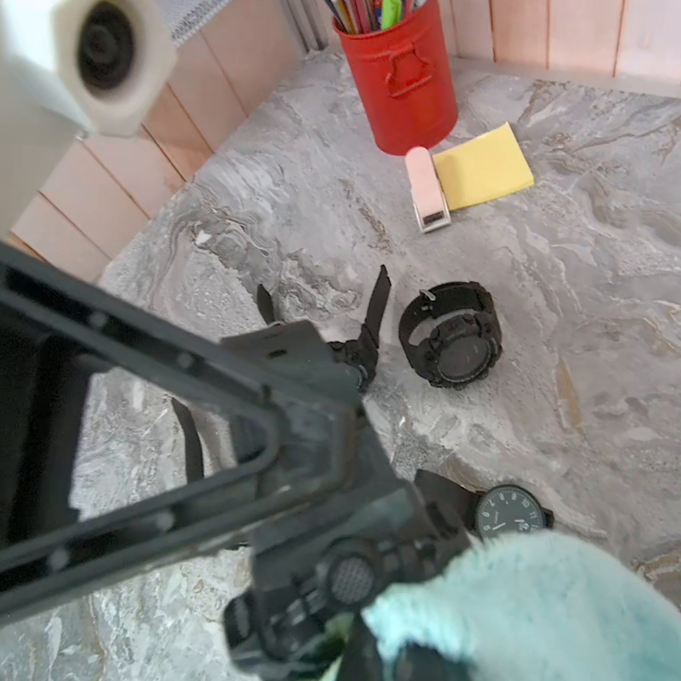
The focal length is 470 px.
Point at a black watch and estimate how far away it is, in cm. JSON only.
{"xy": [454, 355], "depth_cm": 31.7}
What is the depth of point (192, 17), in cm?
47.9
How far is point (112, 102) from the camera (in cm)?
11.0
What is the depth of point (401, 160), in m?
0.486
